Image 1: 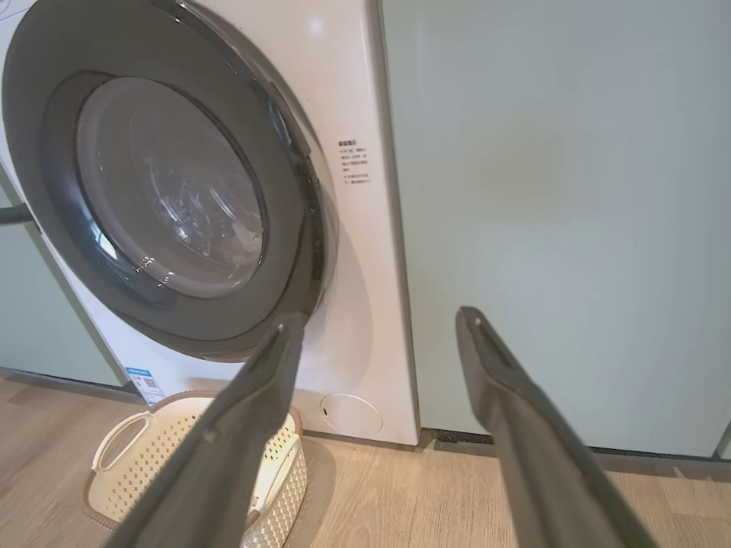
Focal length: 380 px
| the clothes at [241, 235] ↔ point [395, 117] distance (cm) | 26 |
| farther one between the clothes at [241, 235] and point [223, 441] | clothes at [241, 235] |
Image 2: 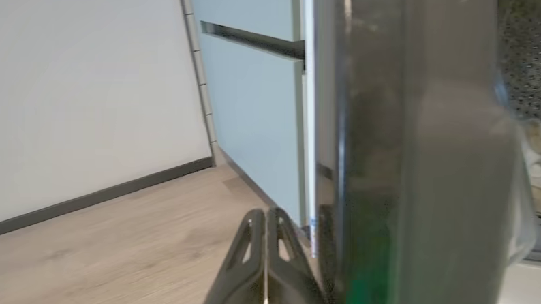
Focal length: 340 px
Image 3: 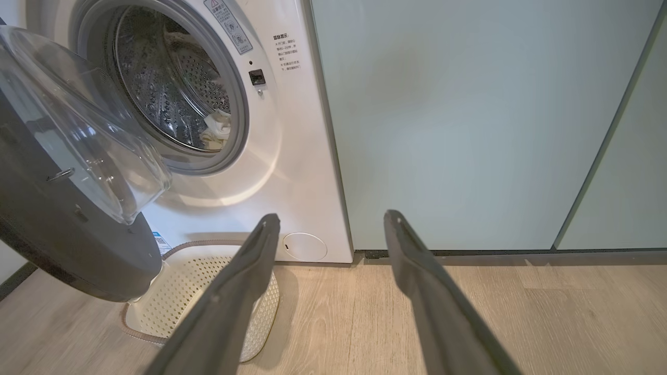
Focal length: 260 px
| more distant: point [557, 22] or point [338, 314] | point [338, 314] |
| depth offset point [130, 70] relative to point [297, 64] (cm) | 21 |
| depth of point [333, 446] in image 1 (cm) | 68 |
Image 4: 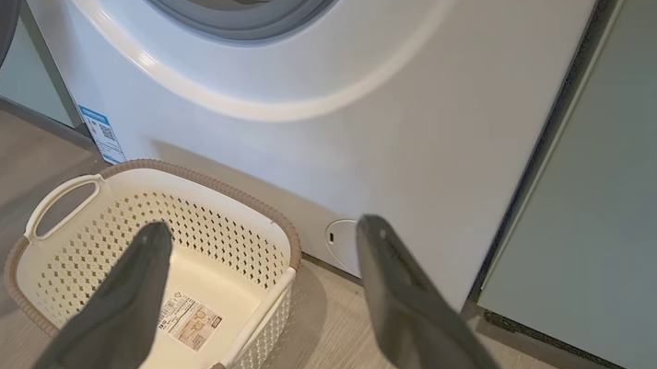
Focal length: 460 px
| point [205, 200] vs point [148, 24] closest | point [148, 24] |
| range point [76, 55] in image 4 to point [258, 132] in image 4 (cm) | 28 |
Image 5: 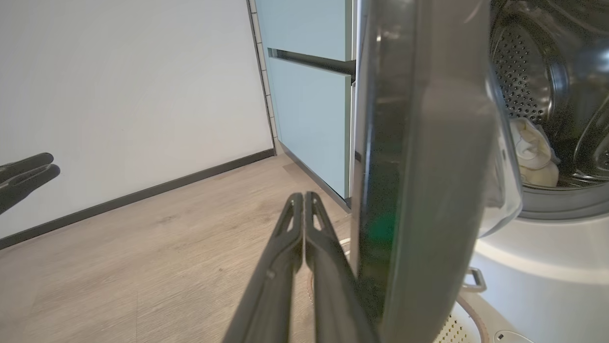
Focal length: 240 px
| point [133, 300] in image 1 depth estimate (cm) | 59 |
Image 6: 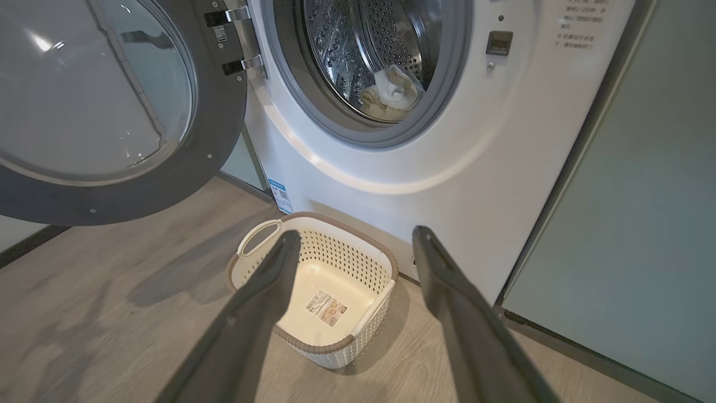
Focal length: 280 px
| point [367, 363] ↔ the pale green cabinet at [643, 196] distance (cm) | 46 |
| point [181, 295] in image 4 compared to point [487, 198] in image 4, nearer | point [487, 198] in image 4 |
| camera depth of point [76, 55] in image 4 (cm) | 53 |
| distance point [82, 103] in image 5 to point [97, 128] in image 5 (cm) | 10 |
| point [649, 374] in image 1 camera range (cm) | 44 |
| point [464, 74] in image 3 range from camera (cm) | 34 |
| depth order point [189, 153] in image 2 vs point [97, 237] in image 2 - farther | point [189, 153] in image 2 |
